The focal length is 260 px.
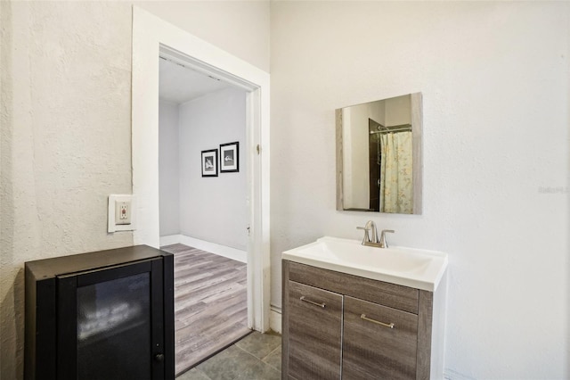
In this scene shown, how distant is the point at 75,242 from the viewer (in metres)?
1.14

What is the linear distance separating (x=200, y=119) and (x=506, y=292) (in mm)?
4630

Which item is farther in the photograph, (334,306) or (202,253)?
(202,253)

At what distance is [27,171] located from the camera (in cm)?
102

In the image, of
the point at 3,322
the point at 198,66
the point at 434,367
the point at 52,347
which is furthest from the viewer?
the point at 198,66

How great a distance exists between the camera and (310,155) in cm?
192

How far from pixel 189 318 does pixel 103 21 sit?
7.37 feet

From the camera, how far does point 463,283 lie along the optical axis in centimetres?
136

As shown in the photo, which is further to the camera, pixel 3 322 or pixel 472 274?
pixel 472 274

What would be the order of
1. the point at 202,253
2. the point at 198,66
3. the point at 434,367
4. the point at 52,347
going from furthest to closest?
the point at 202,253
the point at 198,66
the point at 434,367
the point at 52,347

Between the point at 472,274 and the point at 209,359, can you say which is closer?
the point at 472,274

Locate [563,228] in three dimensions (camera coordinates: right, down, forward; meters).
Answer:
(1.23, 0.17, 1.13)

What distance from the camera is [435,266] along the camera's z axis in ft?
4.07

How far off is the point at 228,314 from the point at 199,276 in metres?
1.13

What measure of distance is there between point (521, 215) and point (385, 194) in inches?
24.7

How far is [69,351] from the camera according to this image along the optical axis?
0.83 m

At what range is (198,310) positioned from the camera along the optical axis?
96.7 inches

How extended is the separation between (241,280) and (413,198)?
246 cm

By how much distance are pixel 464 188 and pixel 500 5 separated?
35.3 inches

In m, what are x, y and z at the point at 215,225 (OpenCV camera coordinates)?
(-1.20, 0.60, 4.41)

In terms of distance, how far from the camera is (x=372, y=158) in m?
1.62

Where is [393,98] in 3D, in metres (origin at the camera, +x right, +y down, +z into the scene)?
(0.65, -0.55, 1.54)

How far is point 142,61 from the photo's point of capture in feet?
4.35
